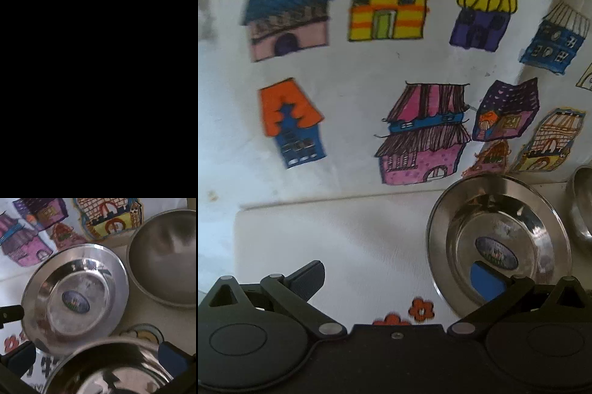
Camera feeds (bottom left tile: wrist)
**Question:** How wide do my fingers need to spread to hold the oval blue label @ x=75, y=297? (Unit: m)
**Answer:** 0.026 m

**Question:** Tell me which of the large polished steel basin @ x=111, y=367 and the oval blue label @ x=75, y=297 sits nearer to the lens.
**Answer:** the large polished steel basin

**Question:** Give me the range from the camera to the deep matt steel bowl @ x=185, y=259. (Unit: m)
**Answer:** 0.208 m

